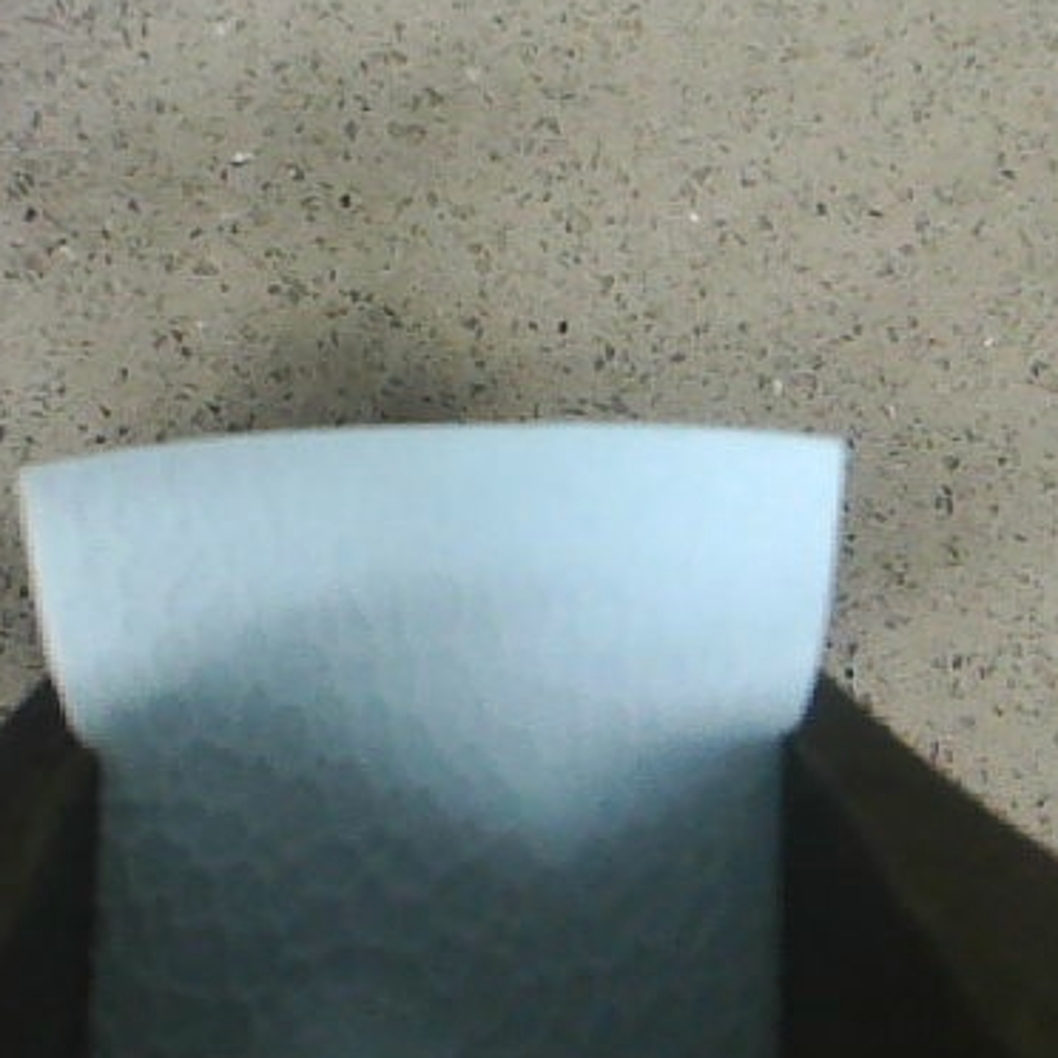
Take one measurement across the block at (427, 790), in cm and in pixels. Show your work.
Actual span ≈ 4.7 cm
Endpoints: (103, 790), (780, 790)
Span in pixels = 780 - 103 = 677 px
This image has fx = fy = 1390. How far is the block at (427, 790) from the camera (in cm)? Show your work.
Depth = focal length · actual span / span in pixels = 1390 · 4.7 / 677 = 9.6 cm
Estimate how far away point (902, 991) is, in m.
0.078
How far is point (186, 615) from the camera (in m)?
0.097
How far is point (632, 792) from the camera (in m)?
0.097
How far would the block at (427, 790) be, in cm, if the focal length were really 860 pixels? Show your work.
Depth = focal length · actual span / span in pixels = 860 · 4.7 / 677 = 6.0 cm
